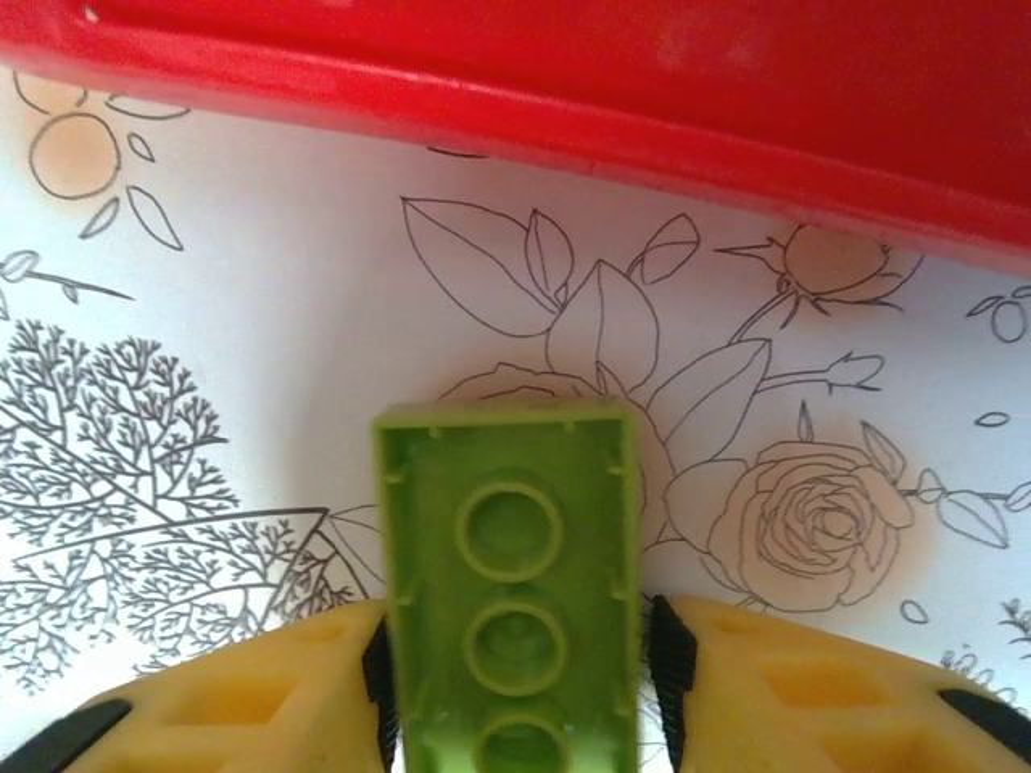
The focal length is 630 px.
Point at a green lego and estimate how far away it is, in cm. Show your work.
Pixel: (509, 503)
Opposite edges: (390, 596), (636, 584)
Size in the image = sqrt((636 - 390)**2 + (596 - 584)**2) = 246 px
Real size ~ 3.2 cm
Depth = focal length * real size / size in the image = 630 * 3.2 / 246 = 8.2 cm
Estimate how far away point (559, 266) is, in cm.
8.5
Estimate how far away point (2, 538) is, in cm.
9.5
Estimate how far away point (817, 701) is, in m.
0.07
